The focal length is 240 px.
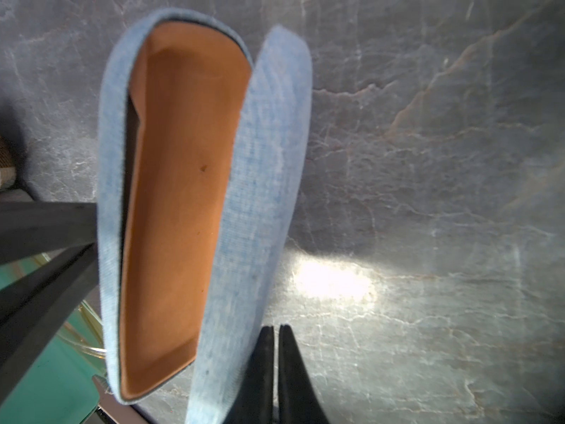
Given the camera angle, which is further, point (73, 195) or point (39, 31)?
point (73, 195)

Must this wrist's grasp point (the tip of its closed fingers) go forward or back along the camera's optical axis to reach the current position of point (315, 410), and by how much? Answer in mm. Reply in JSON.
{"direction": "back", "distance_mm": 42}

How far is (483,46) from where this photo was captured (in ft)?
0.260

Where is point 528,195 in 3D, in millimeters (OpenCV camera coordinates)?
(88, -6, 89)

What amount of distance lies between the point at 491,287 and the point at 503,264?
1.1 cm

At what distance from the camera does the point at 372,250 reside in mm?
111

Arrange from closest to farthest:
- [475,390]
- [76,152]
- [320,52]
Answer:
[320,52]
[475,390]
[76,152]

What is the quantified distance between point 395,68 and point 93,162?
0.553 ft

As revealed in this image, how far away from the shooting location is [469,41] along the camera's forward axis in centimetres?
8.0

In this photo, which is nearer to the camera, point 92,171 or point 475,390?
point 475,390

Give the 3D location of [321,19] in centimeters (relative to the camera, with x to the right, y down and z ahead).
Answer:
(1.4, -6.7, 8.8)

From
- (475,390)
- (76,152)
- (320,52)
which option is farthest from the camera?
(76,152)

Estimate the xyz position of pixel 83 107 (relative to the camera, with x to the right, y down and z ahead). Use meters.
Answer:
(-0.115, -0.056, 0.131)

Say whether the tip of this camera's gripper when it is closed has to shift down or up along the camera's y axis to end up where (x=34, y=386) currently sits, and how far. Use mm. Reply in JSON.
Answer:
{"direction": "down", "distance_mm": 66}

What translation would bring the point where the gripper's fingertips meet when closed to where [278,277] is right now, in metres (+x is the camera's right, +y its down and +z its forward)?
(0.001, -0.016, 0.033)

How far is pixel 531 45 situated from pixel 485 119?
0.022m

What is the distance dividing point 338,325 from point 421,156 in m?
0.087

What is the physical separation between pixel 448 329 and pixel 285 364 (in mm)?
87

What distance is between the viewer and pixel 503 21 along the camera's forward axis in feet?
0.249

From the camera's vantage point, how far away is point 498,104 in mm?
83

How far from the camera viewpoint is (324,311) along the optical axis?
0.128 m

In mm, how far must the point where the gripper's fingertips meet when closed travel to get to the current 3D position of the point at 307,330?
45

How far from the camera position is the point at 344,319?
0.126m

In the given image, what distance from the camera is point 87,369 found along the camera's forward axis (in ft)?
0.602

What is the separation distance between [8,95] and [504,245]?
0.921 feet

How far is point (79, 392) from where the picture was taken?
177 mm

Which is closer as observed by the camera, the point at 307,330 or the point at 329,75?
the point at 329,75
